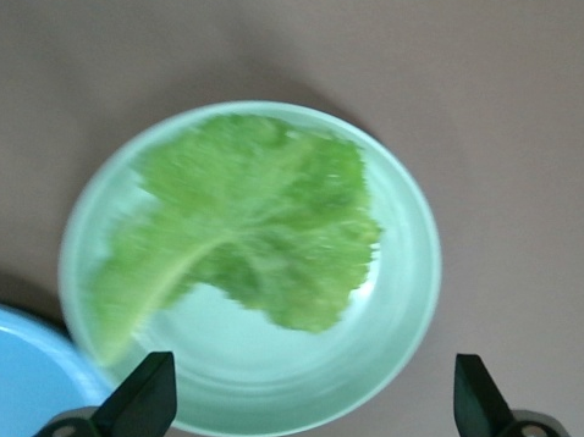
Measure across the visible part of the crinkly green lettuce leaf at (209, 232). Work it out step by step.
Real size ≈ 13.7 cm
Opposite edges: (111, 246), (369, 210)
Size in pixels = √((369 - 111)² + (246 - 210)²) = 260 px
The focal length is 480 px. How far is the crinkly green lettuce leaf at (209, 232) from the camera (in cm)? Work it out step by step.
Depth = focal length · real size / size in pixels = 480 · 13.7 / 260 = 25.3 cm
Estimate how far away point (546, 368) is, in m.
0.341
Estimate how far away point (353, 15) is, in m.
0.252
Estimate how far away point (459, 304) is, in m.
0.314
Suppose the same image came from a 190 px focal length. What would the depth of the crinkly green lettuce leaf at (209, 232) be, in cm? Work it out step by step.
Depth = focal length · real size / size in pixels = 190 · 13.7 / 260 = 10.0 cm
